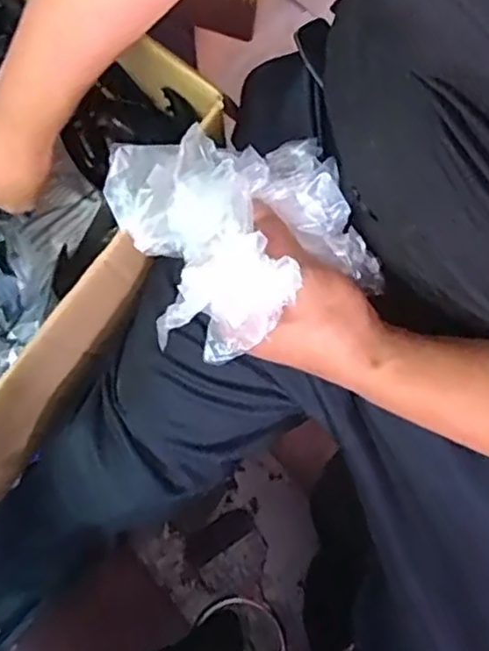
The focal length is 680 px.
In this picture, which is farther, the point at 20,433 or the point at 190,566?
the point at 190,566

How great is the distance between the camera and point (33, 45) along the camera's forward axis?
0.43 metres

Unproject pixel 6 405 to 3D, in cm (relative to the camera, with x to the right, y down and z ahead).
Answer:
(-17.3, 5.6, 50.5)

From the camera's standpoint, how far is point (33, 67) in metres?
0.43

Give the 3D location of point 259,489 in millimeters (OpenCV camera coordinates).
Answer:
(20, 224, 995)

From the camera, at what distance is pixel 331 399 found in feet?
1.79

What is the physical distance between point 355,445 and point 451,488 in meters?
0.07

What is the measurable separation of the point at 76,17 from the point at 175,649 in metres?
0.54

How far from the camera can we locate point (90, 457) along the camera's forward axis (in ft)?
1.85

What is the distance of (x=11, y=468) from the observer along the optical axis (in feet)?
1.96

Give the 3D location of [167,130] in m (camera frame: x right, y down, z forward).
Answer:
(-0.072, -0.182, 0.614)

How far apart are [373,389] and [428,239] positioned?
0.11 meters

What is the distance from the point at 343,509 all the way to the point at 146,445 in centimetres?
44.5

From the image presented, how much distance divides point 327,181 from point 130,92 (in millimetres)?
260

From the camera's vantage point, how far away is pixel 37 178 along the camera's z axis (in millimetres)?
503

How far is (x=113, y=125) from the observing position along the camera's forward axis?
608mm

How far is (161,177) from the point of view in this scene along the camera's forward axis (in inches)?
17.69

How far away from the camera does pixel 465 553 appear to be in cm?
49.6

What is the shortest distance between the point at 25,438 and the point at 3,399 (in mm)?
101

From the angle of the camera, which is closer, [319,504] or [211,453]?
[211,453]
